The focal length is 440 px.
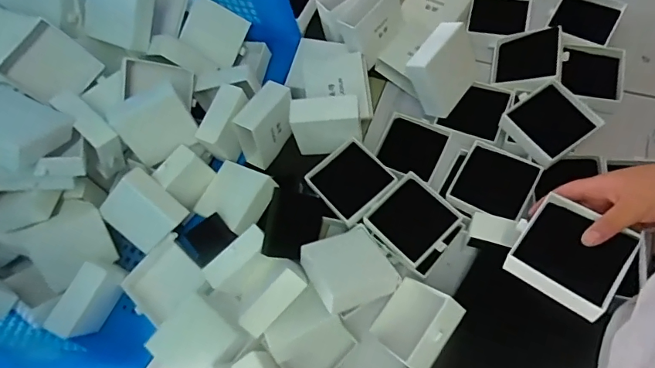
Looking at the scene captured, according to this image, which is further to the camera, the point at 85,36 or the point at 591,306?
the point at 85,36

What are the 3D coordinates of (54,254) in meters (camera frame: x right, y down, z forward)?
(-0.354, 0.092, 0.565)

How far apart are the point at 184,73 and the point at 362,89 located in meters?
0.253

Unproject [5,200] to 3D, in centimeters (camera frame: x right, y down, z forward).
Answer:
(-40.8, 2.1, 55.1)

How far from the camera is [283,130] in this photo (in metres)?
0.650

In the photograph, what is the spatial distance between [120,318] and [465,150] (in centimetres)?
53.8

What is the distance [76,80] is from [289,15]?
1.015 ft

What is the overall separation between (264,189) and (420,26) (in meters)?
0.354

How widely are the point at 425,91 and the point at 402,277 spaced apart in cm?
25.4

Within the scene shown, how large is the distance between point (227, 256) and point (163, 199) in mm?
115

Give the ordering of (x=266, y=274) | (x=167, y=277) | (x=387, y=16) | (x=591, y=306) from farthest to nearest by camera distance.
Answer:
(x=387, y=16), (x=167, y=277), (x=266, y=274), (x=591, y=306)

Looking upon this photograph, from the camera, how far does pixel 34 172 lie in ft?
1.660

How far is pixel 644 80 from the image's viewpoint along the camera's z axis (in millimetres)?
632

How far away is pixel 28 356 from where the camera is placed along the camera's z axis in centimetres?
43.0

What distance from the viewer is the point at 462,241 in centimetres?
58.9

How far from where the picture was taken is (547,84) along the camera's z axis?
596 millimetres

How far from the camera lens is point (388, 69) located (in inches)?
26.31

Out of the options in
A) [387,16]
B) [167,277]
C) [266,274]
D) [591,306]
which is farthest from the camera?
[387,16]

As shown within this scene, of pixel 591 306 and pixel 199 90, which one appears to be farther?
pixel 199 90

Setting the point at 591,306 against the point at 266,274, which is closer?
the point at 591,306

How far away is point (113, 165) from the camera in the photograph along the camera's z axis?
0.583m

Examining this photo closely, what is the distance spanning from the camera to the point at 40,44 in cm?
55.1

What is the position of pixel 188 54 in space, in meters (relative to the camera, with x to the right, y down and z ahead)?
(-0.199, -0.186, 0.625)
